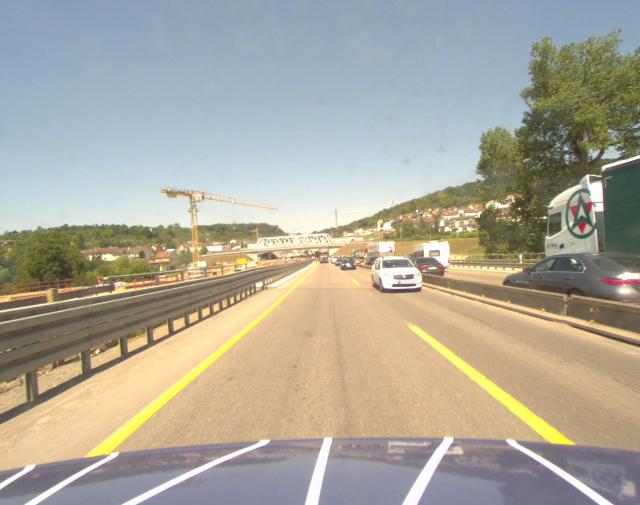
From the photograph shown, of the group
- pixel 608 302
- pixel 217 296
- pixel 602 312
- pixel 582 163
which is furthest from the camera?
pixel 582 163

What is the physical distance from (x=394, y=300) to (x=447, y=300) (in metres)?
1.85

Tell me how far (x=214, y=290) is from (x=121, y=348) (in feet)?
16.4

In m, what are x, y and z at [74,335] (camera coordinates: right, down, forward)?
(-3.39, 1.16, 5.00)

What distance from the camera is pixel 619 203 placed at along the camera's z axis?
989 centimetres

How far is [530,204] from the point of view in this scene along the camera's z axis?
46.5m

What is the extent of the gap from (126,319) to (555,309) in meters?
8.26

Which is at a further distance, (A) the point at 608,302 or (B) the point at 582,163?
(B) the point at 582,163

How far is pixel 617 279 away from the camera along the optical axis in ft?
21.5

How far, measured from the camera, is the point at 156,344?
7.90 meters

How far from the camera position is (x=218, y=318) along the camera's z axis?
1101 centimetres

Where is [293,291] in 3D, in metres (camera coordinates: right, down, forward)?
(-1.35, 2.04, 18.39)

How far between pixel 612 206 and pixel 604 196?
1.12 meters

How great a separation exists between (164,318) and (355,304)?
6.78 m

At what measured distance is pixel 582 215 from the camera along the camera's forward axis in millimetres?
11424

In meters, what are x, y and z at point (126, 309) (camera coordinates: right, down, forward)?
(-3.39, 1.02, 6.35)

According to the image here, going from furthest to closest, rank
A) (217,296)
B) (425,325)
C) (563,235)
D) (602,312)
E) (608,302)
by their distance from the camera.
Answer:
1. (563,235)
2. (217,296)
3. (425,325)
4. (608,302)
5. (602,312)

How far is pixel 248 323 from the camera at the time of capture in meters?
9.77

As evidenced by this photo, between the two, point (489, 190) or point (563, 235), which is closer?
point (563, 235)

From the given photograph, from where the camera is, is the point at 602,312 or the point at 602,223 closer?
the point at 602,312

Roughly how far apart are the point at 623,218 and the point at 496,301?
4.25m

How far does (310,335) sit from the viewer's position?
7.80 m

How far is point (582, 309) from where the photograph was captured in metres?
6.26
